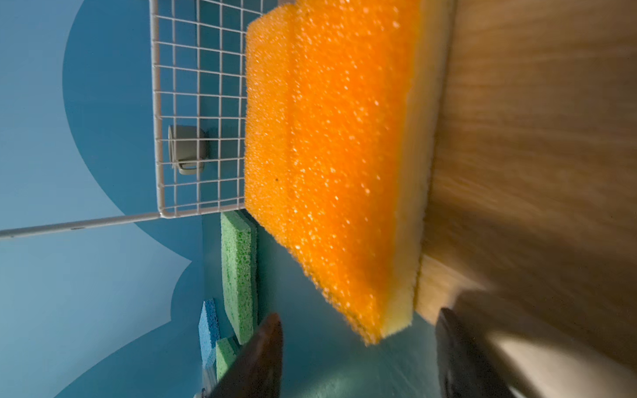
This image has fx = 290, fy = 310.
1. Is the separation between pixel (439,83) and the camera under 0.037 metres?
No.
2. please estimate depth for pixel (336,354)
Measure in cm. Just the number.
19.6
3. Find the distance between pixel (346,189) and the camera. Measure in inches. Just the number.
4.1
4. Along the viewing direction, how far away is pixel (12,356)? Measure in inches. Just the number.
25.2
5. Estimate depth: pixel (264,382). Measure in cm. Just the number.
8.7
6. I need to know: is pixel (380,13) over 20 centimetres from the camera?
No.
